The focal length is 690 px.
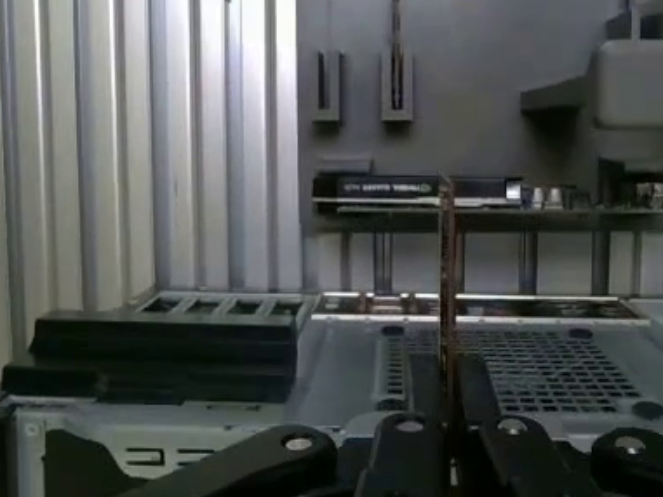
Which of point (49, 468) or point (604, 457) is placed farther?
point (49, 468)

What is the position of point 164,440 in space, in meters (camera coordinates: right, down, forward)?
(-0.048, 0.056, 0.211)

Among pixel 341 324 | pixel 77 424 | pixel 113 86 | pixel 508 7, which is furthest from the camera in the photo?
pixel 113 86

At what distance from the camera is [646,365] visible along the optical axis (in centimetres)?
25.8

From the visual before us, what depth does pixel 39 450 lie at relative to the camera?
0.731ft

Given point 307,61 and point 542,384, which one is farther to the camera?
point 307,61

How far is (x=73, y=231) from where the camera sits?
1.249 ft

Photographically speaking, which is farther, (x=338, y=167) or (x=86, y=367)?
(x=338, y=167)

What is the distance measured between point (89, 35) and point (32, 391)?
20.8cm

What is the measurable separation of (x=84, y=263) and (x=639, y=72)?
296mm

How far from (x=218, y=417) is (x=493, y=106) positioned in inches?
8.40

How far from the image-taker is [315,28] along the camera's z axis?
346 millimetres

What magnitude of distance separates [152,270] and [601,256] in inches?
9.49

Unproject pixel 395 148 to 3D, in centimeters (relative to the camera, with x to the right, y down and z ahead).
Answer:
(3.4, -5.2, 35.2)

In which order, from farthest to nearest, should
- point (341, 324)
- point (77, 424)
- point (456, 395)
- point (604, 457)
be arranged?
point (341, 324), point (77, 424), point (456, 395), point (604, 457)

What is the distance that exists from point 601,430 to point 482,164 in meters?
0.175

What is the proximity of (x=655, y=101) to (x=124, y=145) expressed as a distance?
0.879 feet

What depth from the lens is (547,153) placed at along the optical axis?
1.136 ft

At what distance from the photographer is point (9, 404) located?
0.225 metres

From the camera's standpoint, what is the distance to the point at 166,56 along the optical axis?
0.361 metres

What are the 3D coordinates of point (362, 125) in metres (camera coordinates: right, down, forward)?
(0.017, -0.063, 0.351)

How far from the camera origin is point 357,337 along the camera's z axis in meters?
0.294

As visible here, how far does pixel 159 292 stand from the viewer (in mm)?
373
